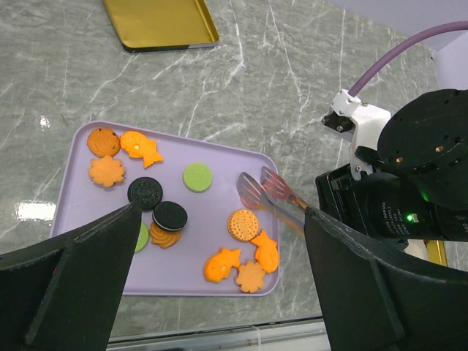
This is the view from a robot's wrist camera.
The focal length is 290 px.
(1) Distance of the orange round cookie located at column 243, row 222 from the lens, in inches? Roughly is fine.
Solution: roughly 17 in
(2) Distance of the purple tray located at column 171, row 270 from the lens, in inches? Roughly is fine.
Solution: roughly 15 in
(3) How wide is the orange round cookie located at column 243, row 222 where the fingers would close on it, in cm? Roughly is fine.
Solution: roughly 5 cm
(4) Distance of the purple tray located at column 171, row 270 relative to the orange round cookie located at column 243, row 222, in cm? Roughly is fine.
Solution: roughly 12 cm
